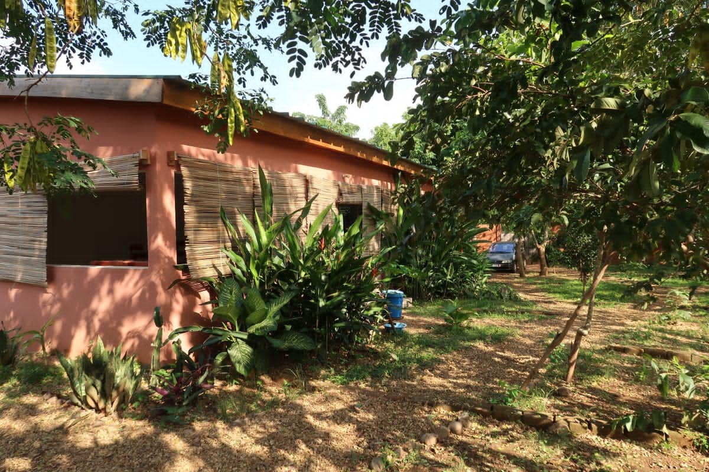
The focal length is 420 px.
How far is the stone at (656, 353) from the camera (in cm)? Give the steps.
Opposite edges: (643, 351), (669, 355)
True size ≈ 31.2 cm
Size in pixels = √((669 - 643)² + (355 - 351)²) = 26 px
Distance from the camera = focal length × true size / size in pixels = 420 × 31.2 / 26 = 504.0 cm
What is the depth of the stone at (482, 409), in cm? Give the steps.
Opposite edges: (471, 409), (490, 411)
True size ≈ 16.0 cm
Size in pixels = √((490 - 471)² + (411 - 409)²) = 19 px
Distance from the camera = focal length × true size / size in pixels = 420 × 16.0 / 19 = 353.7 cm
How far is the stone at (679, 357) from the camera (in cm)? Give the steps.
Opposite edges: (668, 354), (691, 357)
True size ≈ 26.5 cm
Size in pixels = √((691 - 668)² + (357 - 354)²) = 23 px
Distance from the camera = focal length × true size / size in pixels = 420 × 26.5 / 23 = 483.9 cm
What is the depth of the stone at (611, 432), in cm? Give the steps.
Opposite edges: (597, 430), (625, 434)
True size ≈ 21.2 cm
Size in pixels = √((625 - 597)² + (434 - 430)²) = 28 px
Distance from the camera = focal length × true size / size in pixels = 420 × 21.2 / 28 = 318.0 cm
